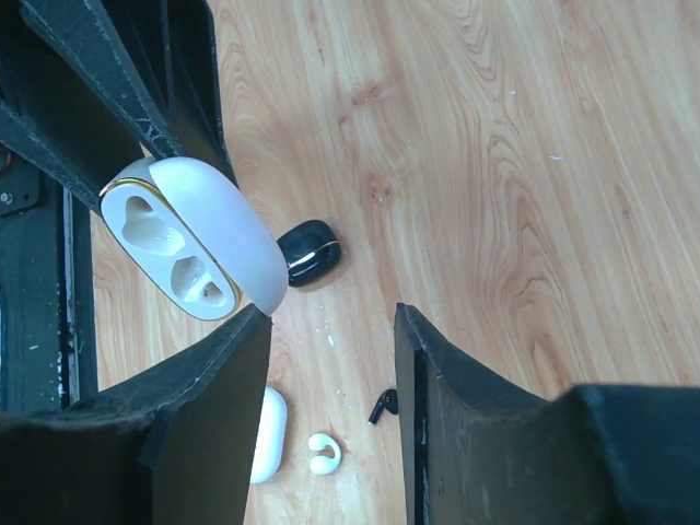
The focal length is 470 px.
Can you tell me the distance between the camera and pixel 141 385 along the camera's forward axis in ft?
0.277

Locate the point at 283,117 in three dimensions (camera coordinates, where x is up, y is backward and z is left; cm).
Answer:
(12.9, -41.8, 5.9)

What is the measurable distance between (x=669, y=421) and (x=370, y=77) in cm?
41.1

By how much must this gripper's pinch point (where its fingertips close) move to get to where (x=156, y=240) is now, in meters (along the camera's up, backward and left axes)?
(0.023, 0.017, 0.048)

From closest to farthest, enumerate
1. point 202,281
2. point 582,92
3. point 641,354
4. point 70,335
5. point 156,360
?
point 202,281 < point 641,354 < point 582,92 < point 156,360 < point 70,335

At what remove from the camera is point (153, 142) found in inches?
5.10

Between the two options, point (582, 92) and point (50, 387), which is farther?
point (50, 387)

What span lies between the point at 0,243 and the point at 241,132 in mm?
268

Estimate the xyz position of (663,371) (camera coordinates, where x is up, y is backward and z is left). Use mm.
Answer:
(-71, -307, -206)

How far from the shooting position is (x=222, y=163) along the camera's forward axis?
15.3 centimetres

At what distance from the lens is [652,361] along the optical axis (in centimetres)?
31.0

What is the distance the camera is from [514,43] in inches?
15.03

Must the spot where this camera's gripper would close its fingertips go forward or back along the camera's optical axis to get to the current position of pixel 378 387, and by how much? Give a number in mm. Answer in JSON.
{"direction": "forward", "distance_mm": 198}

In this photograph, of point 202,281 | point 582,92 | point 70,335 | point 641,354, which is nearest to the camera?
point 202,281

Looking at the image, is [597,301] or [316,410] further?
[316,410]

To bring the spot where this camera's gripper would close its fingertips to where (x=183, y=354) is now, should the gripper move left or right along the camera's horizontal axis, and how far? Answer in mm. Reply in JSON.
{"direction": "left", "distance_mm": 29}

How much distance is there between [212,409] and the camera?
0.303 feet

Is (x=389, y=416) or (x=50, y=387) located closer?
(x=389, y=416)

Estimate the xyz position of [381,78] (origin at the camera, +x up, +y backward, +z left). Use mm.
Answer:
(159, -403, -27)

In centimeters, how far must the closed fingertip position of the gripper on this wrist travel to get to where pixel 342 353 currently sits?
21.6

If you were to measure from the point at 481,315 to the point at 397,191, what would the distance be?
117mm

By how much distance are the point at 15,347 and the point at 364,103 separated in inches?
15.27

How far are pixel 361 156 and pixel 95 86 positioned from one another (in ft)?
0.934

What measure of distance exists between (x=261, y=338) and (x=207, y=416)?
0.052m

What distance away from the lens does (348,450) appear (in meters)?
0.342

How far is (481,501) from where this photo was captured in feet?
0.196

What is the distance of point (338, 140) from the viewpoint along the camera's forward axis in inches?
15.73
